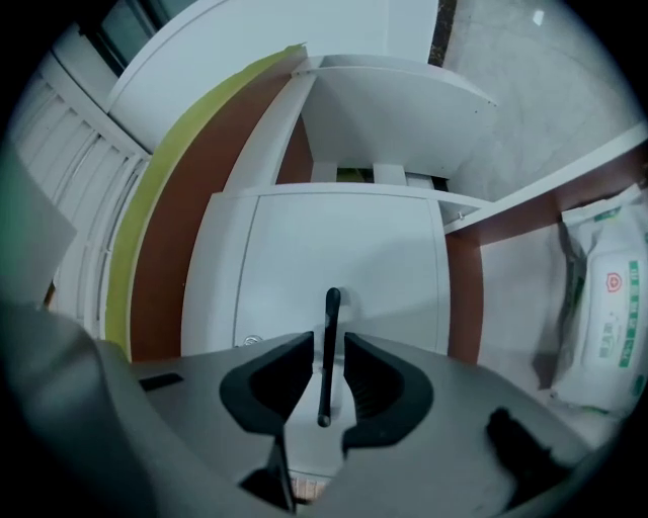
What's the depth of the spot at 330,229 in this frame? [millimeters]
Approximately 130 mm
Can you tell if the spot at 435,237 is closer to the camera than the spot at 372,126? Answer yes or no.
Yes
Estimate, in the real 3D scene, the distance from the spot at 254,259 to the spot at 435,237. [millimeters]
Approximately 164 mm
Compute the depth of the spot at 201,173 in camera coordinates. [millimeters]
Approximately 140 mm
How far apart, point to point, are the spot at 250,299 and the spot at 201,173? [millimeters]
Approximately 165 mm
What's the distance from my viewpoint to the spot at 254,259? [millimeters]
Approximately 130 mm
